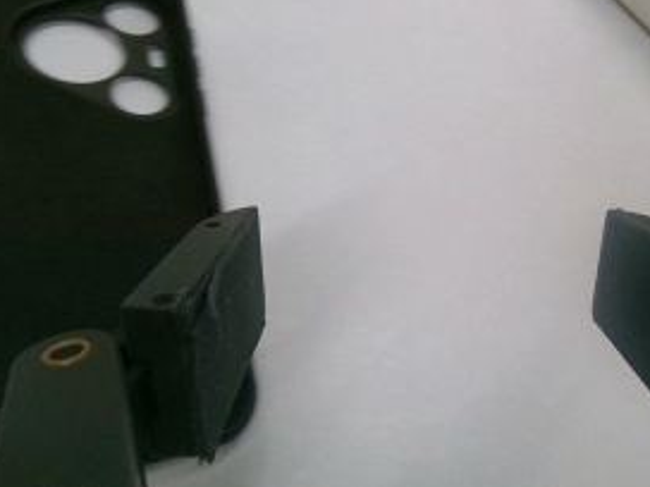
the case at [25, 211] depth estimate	15.0 cm
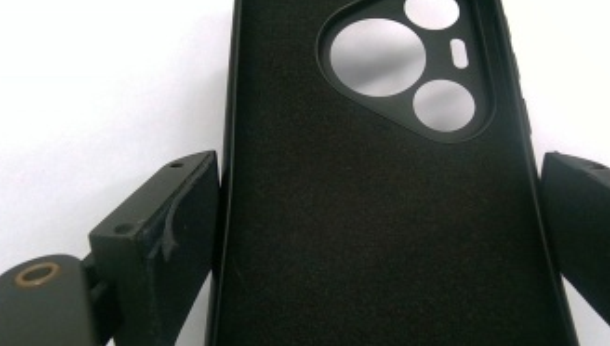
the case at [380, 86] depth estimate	14.7 cm
